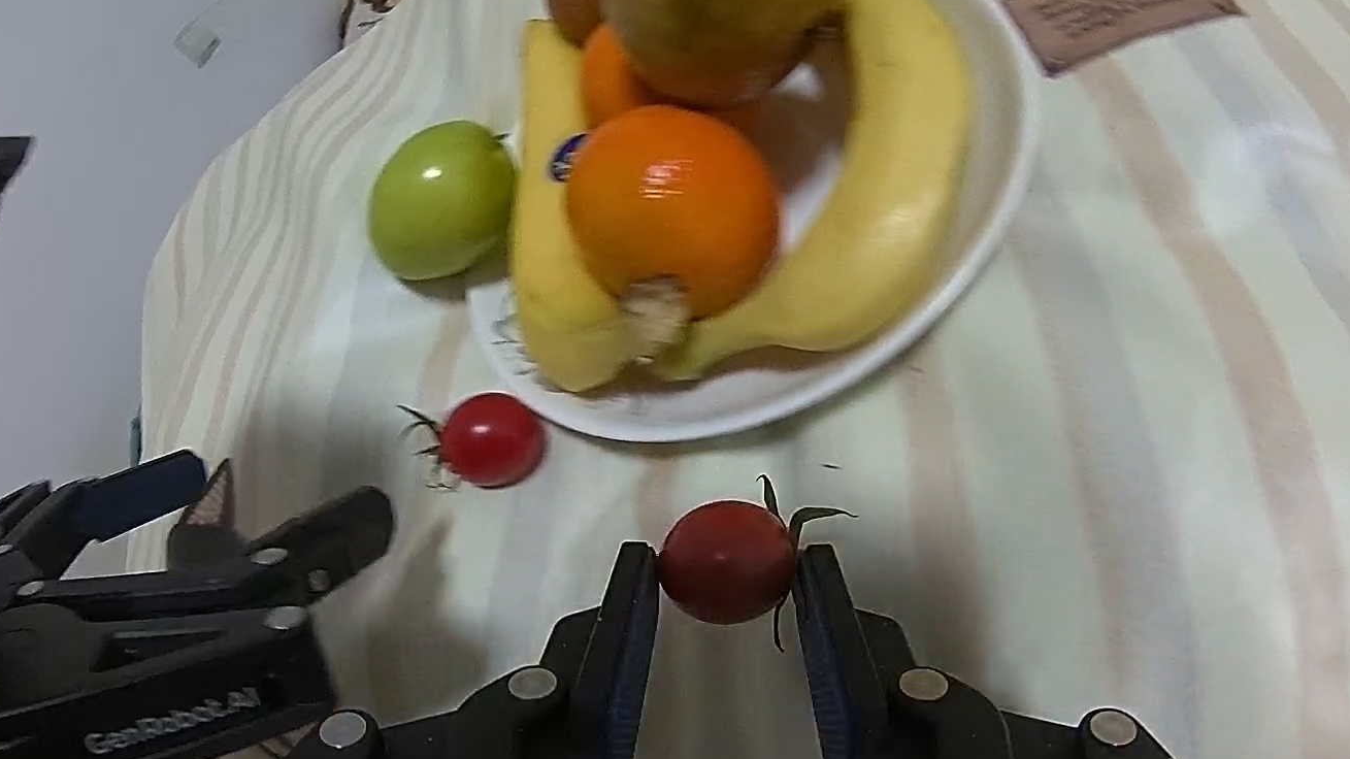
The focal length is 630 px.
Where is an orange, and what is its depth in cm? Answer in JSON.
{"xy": [673, 210], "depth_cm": 13.0}
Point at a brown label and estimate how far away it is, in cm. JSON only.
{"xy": [1122, 2], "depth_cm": 13.7}
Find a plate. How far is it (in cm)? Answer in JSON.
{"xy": [997, 153], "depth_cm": 13.6}
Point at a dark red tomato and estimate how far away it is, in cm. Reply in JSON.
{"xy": [726, 560], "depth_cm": 11.1}
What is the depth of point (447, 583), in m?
0.165
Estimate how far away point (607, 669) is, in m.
0.079
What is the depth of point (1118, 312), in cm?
11.8
